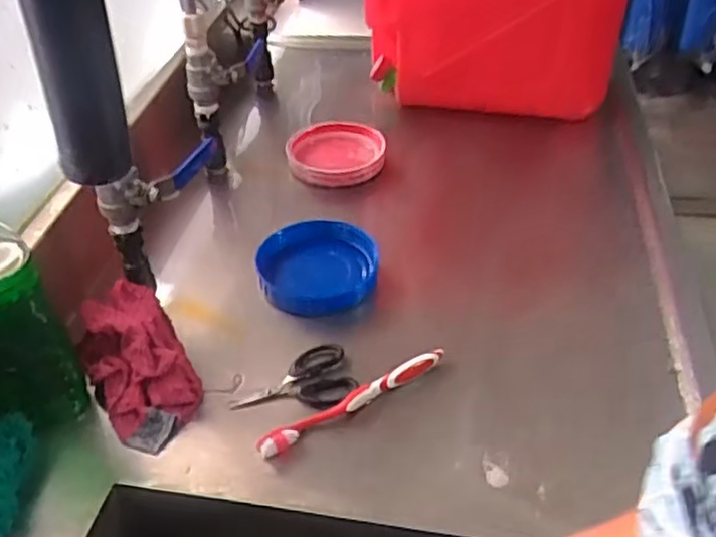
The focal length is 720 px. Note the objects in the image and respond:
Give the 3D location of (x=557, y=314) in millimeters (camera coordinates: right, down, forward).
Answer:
(191, 44, 705)

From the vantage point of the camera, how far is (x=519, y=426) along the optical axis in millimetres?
610

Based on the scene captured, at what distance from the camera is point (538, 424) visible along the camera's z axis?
611mm

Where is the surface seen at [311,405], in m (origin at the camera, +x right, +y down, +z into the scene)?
(-0.039, 0.115, 0.608)

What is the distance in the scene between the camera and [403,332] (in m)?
0.68

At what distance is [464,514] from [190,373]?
25.6cm

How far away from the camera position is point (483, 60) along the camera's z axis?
0.94 metres

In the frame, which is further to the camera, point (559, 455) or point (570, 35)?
point (570, 35)

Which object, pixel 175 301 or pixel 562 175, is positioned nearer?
pixel 175 301

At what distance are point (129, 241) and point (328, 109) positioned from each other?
0.44 m

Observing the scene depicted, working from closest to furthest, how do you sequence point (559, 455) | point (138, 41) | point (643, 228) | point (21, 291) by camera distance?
1. point (21, 291)
2. point (559, 455)
3. point (643, 228)
4. point (138, 41)

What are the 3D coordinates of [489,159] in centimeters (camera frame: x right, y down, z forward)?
(16.3, -13.6, 91.5)

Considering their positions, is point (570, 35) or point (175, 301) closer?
point (175, 301)

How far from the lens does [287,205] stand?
88.8 cm

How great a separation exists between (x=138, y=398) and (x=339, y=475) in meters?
0.18

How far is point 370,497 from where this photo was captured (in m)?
0.55

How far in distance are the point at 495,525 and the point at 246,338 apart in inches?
10.94

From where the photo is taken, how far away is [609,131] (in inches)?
36.41

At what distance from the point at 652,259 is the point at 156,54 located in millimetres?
752

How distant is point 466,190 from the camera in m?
0.85

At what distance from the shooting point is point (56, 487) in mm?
589

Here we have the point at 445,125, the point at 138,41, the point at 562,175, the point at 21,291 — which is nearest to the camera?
the point at 21,291

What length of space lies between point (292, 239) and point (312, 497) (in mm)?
289
